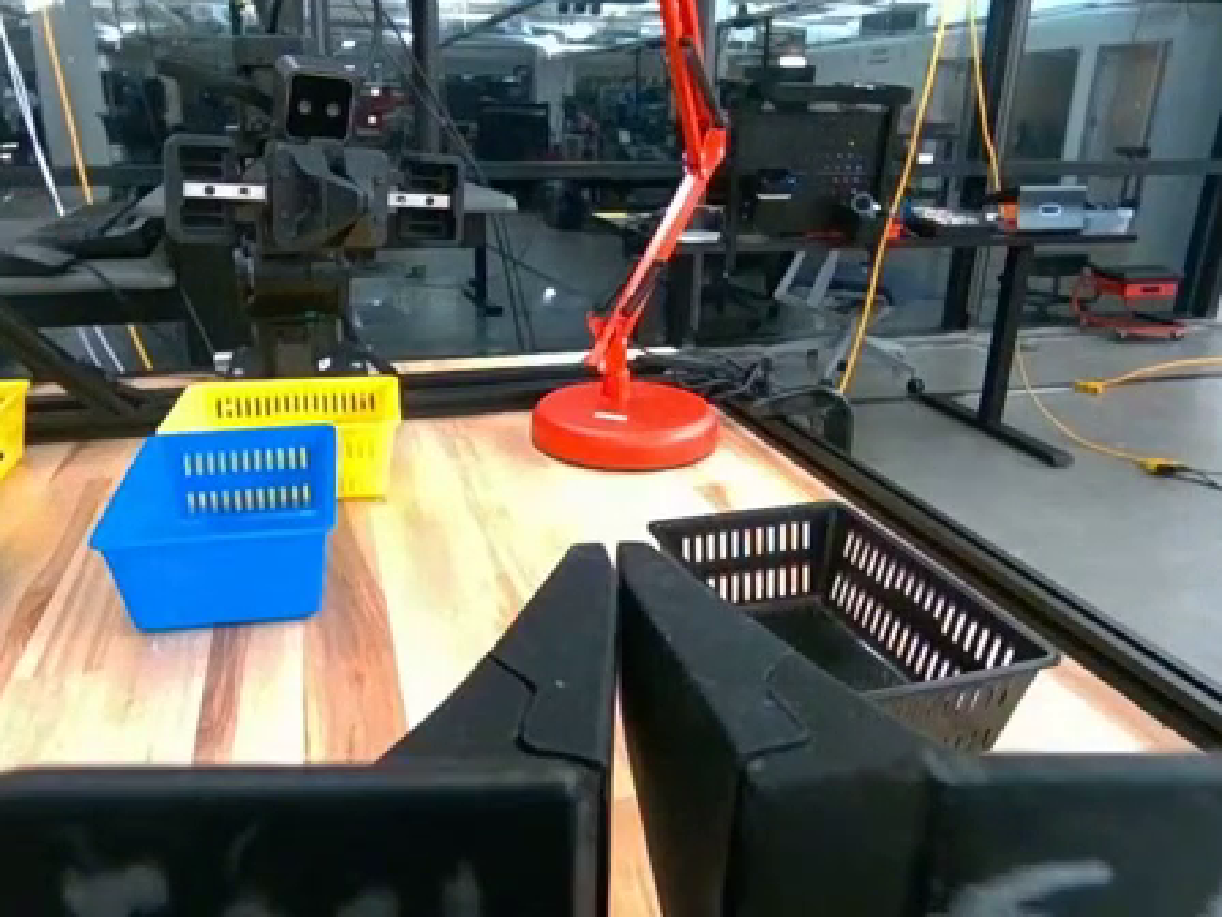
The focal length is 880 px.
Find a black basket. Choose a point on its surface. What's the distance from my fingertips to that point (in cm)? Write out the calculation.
Where the fingertips would meet: pixel (621, 575), depth ≈ 10.9 cm
Black basket: pixel (811, 571), depth ≈ 47.9 cm
Ahead = object depth − fingertip depth = 47.9 − 10.9 = 37.0 cm
Right of the fingertips ≈ 13.9 cm
Down from the fingertips ≈ 6.1 cm
Straight-line distance = √(ahead² + right² + down²) = √(37.0² + 13.9² + 6.1²) = 40.0 cm
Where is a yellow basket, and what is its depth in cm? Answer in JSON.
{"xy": [358, 402], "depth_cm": 66.9}
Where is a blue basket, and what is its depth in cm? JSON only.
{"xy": [230, 577], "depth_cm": 44.0}
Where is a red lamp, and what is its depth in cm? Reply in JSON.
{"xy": [617, 424], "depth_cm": 68.1}
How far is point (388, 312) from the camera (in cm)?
355.4
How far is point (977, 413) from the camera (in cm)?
332.7
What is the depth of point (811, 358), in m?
3.527
